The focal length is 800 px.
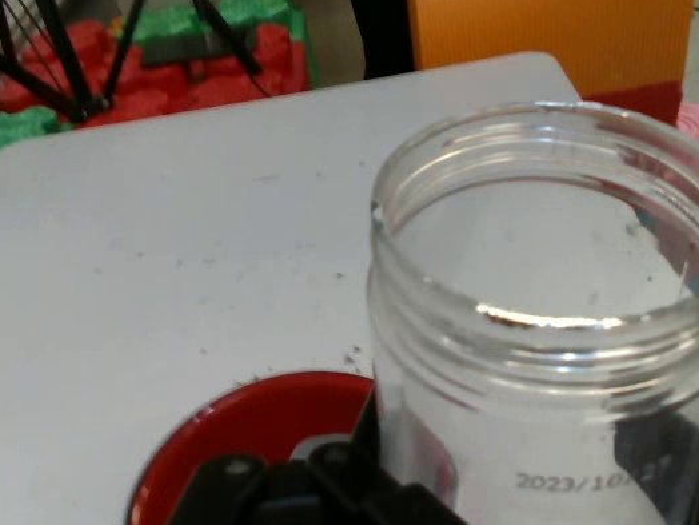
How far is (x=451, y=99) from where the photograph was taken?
2.586 feet

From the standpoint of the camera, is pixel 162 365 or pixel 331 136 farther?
pixel 331 136

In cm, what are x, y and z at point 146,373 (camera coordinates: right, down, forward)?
(-13.8, 7.5, 54.9)

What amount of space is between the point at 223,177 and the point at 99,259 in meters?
0.140

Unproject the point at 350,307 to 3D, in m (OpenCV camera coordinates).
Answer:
(0.000, 0.032, 0.568)

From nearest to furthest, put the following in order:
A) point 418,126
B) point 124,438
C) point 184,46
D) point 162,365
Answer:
point 124,438 < point 162,365 < point 418,126 < point 184,46

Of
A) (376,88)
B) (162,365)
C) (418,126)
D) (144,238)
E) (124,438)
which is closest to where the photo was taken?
(124,438)

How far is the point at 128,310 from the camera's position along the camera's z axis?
607 millimetres

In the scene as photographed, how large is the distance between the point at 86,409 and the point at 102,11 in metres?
1.291

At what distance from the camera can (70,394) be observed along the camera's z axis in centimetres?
54.4

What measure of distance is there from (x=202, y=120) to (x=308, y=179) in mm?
182

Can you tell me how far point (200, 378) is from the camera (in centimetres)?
53.7

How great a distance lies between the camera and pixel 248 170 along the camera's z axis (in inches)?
29.31

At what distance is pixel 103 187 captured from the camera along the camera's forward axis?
75.8 cm

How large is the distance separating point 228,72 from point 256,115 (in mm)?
251

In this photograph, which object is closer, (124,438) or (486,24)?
(124,438)

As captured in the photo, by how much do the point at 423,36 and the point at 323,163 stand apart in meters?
0.249

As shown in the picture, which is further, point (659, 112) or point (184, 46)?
point (184, 46)

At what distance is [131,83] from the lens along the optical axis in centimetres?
105.8

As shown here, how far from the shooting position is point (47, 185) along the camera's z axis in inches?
30.53

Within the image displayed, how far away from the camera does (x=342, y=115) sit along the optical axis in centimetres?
79.9

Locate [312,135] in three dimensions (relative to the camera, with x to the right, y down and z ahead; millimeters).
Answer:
(-35, -122, 778)

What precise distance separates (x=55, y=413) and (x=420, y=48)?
569mm
